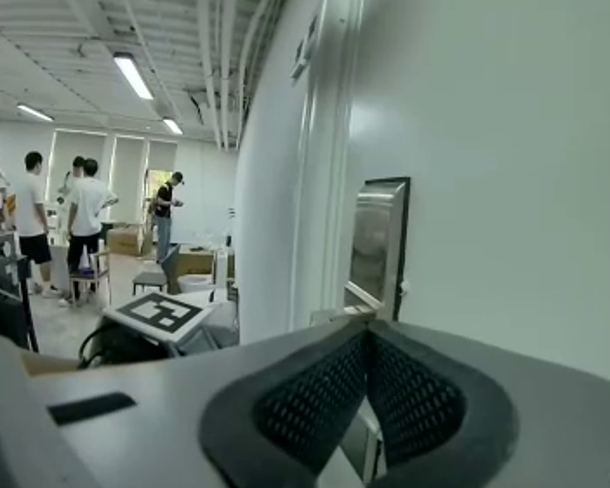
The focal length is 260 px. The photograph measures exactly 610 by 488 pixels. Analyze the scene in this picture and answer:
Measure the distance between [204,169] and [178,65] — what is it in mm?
1732

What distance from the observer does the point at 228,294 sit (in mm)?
2445

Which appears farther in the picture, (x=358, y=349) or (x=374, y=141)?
(x=374, y=141)

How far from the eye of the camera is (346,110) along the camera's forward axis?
29.3 cm

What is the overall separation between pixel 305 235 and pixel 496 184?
28.0cm

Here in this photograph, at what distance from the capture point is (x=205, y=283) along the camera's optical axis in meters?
2.884

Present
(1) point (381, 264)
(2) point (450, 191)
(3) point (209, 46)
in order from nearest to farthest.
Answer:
1. (2) point (450, 191)
2. (1) point (381, 264)
3. (3) point (209, 46)

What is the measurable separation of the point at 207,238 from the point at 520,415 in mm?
4280

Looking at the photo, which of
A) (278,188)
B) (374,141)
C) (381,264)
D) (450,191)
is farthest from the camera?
(278,188)

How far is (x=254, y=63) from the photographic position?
2037 millimetres

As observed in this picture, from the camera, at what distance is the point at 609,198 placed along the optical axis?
0.058 m

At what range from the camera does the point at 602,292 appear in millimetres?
64

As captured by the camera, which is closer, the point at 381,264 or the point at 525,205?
the point at 525,205

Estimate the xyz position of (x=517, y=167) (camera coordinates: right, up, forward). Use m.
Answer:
(0.104, 0.035, 0.099)

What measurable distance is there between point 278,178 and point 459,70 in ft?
2.003

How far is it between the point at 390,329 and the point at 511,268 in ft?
0.235

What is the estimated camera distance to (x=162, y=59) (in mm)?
2337

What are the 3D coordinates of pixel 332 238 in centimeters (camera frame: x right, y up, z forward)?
(3.3, 0.6, 32.2)

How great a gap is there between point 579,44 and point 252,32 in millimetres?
1894

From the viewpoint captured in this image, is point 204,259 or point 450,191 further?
point 204,259

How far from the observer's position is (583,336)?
2.80 inches

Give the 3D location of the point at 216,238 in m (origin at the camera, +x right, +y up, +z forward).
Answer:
(-1.334, 0.057, 4.036)

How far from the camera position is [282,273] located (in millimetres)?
630
